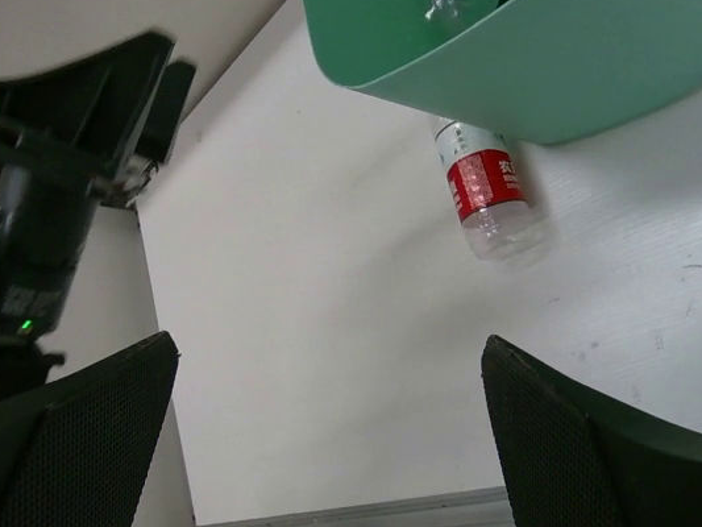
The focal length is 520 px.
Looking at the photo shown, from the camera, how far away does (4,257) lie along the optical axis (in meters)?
0.317

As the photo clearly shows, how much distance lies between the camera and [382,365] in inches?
24.39

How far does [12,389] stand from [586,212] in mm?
469

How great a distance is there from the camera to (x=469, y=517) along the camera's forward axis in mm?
532

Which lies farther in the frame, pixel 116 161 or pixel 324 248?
pixel 324 248

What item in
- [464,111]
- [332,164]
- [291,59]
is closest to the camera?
[464,111]

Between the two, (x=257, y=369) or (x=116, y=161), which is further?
(x=257, y=369)

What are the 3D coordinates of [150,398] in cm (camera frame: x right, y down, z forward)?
(-5.1, 3.4, 12.9)

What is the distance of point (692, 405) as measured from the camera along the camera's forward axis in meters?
0.400

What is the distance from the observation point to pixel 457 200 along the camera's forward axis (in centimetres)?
48.8

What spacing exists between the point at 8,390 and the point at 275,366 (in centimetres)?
45.2

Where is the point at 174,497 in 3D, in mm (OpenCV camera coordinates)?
(-341, 452, 973)

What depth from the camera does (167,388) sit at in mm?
143

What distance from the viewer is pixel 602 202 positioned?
452 mm

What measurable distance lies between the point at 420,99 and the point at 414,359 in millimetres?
338

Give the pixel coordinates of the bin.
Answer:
[588,77]

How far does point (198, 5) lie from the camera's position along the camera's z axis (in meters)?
0.737

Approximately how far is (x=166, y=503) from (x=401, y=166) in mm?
787
